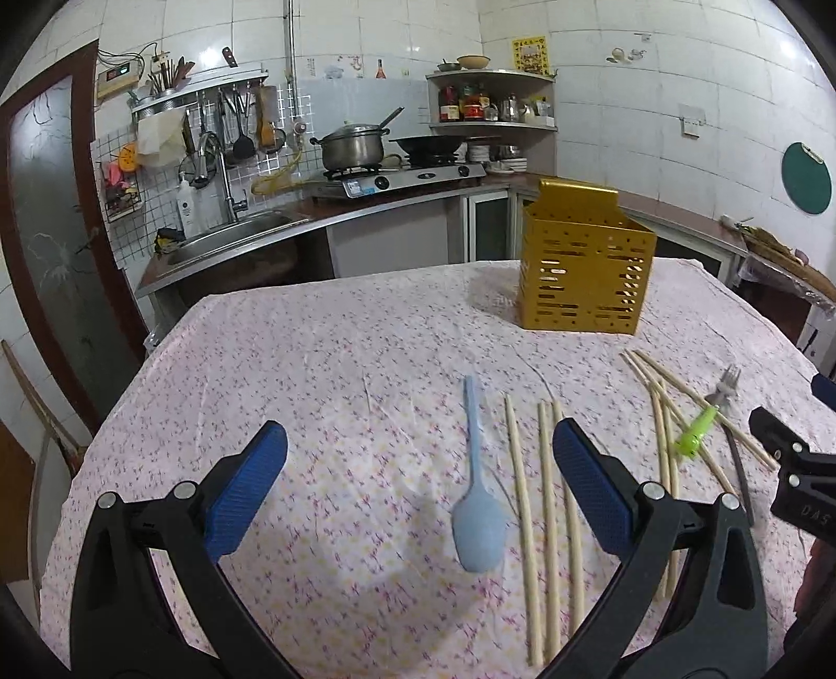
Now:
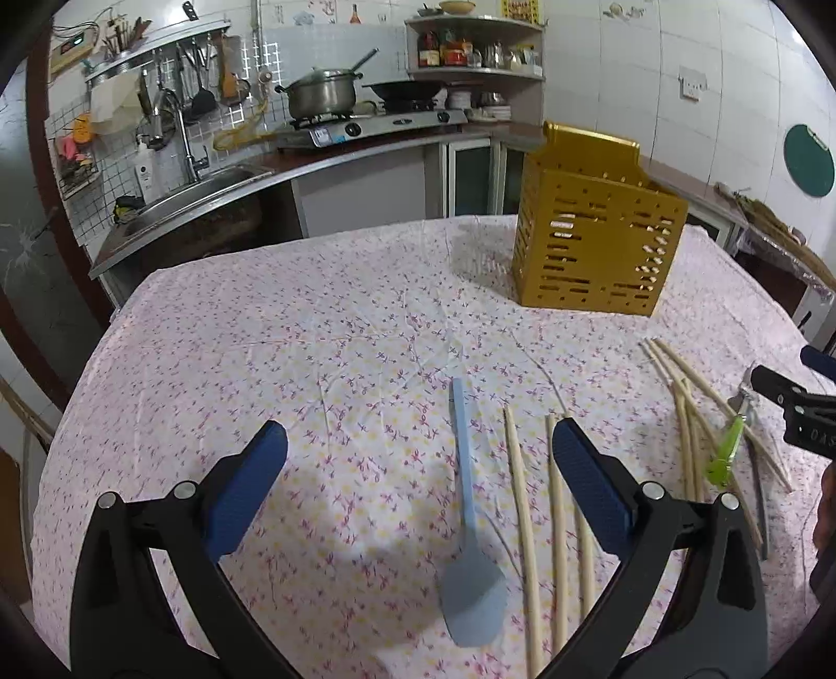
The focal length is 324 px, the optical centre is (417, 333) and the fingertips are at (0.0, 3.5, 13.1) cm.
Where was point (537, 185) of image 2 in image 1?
[530, 231]
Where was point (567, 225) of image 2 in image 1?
[554, 261]
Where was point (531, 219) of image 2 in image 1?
[527, 259]
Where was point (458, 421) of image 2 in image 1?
[469, 405]
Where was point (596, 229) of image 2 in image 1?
[579, 263]
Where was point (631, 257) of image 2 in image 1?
[611, 284]
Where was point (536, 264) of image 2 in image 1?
[532, 294]
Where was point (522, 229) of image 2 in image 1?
[522, 268]
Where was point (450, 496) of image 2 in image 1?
[462, 455]
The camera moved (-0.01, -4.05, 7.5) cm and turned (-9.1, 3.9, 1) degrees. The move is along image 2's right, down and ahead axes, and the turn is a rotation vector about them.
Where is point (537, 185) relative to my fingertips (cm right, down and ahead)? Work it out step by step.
Same point in image 1: (530, 231)
Lens distortion: too large to triangulate
Depth by eye ≈ 22.4 cm
Right of the camera ≈ 9.5 cm
Down from the camera ≈ -11.7 cm
From the fingertips = (right, down, depth) − fingertips = (9.5, -11.7, 22.4) − (0.0, 3.5, 13.1) = (9.5, -15.2, 9.3) cm
Would the fingertips close on that exact spot? no
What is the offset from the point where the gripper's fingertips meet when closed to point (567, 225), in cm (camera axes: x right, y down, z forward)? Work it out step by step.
Same point in image 1: (554, 261)
Lens distortion: too large to triangulate
Depth by eye ≈ 23.5 cm
Right of the camera ≈ 12.3 cm
Down from the camera ≈ -8.8 cm
From the fingertips = (right, down, depth) − fingertips = (12.3, -8.8, 23.5) − (0.0, 3.5, 13.1) = (12.3, -12.3, 10.4) cm
Would the fingertips close on that exact spot? no
